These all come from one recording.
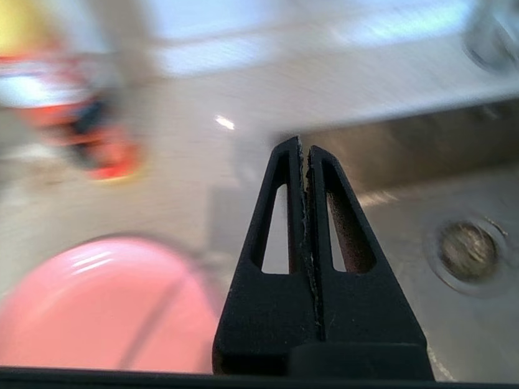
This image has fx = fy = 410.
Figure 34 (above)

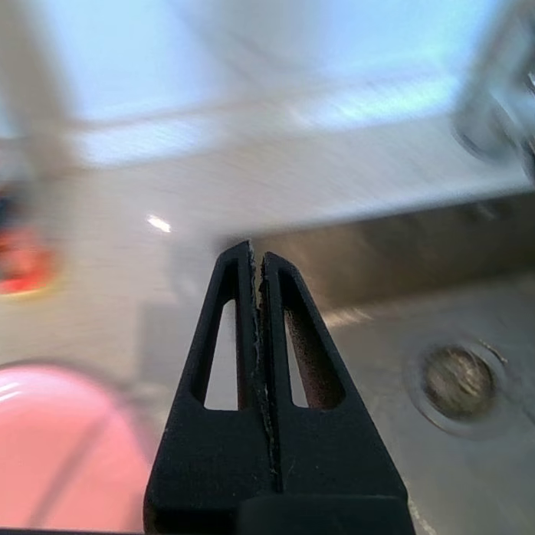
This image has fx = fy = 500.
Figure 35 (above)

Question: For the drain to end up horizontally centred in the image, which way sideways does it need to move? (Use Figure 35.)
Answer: Left.

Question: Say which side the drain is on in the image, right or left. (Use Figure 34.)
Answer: Right.

